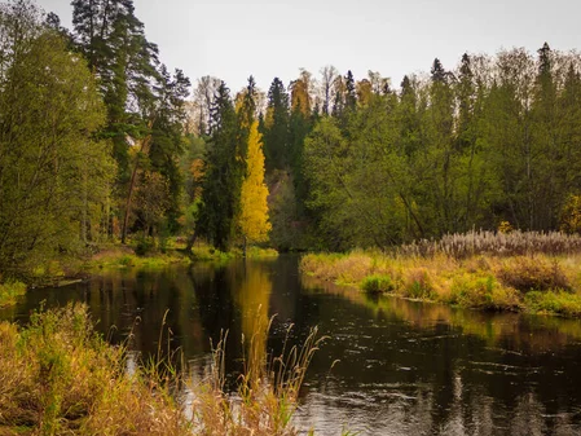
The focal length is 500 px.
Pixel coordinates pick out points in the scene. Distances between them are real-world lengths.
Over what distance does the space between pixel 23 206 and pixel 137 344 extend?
36.8ft

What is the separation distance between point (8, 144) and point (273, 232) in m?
49.7

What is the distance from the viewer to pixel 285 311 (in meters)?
17.0

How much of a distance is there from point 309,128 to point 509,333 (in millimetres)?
61075

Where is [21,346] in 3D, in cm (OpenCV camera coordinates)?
(-435, 207, 777)

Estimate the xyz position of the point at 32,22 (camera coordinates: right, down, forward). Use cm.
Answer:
(-1061, -805, 2006)

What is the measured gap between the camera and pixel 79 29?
38347 millimetres

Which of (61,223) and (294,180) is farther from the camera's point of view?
(294,180)

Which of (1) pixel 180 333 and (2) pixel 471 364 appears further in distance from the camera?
(1) pixel 180 333

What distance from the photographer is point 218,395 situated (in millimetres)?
4728

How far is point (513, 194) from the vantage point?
99.0 feet

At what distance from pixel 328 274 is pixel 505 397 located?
21.1 metres

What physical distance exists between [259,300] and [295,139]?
53.9 metres

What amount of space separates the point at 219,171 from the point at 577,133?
28690 mm

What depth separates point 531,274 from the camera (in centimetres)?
1715

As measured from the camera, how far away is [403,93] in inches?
1242

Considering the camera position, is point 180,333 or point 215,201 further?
point 215,201

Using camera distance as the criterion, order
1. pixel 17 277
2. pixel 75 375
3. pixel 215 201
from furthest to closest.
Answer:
pixel 215 201 > pixel 17 277 > pixel 75 375

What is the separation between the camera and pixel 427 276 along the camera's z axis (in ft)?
65.2

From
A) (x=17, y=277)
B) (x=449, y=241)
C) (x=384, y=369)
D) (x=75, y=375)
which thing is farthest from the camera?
(x=449, y=241)

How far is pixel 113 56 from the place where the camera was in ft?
124

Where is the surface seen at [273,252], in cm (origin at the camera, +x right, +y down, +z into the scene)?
(-198, 403, 5733)

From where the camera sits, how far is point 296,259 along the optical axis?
49873mm
